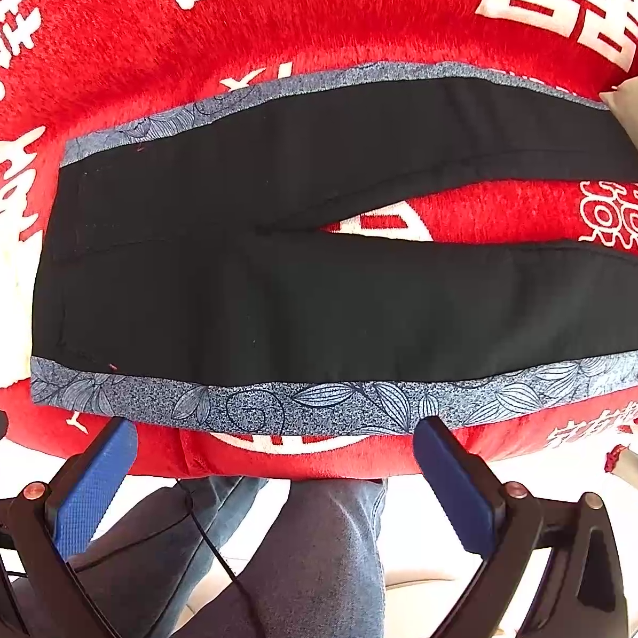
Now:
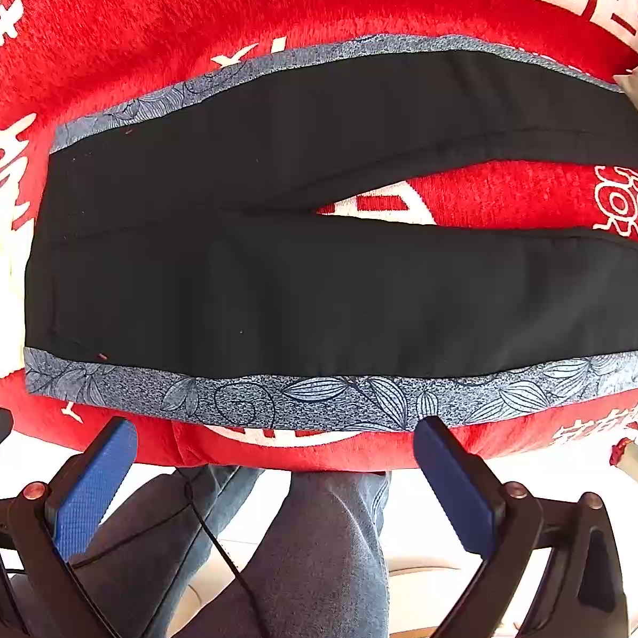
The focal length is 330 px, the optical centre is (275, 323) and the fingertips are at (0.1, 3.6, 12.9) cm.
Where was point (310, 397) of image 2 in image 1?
[319, 402]
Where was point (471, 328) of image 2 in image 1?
[466, 336]
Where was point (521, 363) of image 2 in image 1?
[515, 367]
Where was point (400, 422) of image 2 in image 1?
[403, 425]
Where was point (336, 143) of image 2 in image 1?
[341, 167]
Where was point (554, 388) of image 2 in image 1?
[547, 389]
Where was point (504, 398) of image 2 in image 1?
[500, 400]
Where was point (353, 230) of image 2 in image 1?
[357, 248]
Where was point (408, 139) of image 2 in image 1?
[407, 162]
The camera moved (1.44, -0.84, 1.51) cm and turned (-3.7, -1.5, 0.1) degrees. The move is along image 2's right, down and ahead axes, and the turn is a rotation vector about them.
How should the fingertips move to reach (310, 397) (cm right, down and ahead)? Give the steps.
Match in image 1: (319, 402)
Lens distortion: too large to triangulate
Depth by eye ≈ 23.3 cm
Right of the camera = (x - centre x) * depth / focal length = (310 - 275) * 23.3 / 330 = 2.5 cm
Down from the camera = (y - centre y) * depth / focal length = (397 - 323) * 23.3 / 330 = 5.2 cm
Offset = (right, down, depth) - fingertips = (2.5, 5.2, 23.3) - (0.1, 3.6, 12.9) = (2.4, 1.6, 10.4) cm
Would the fingertips close on that exact spot? no
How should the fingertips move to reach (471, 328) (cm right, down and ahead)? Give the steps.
Match in image 1: (466, 336)
Lens distortion: too large to triangulate
Depth by eye ≈ 19.4 cm
Right of the camera ≈ 13.2 cm
Down from the camera ≈ 0.3 cm
Offset = (right, down, depth) - fingertips = (13.2, 0.3, 19.4) - (0.1, 3.6, 12.9) = (13.1, -3.3, 6.5) cm
Would the fingertips close on that exact spot? no
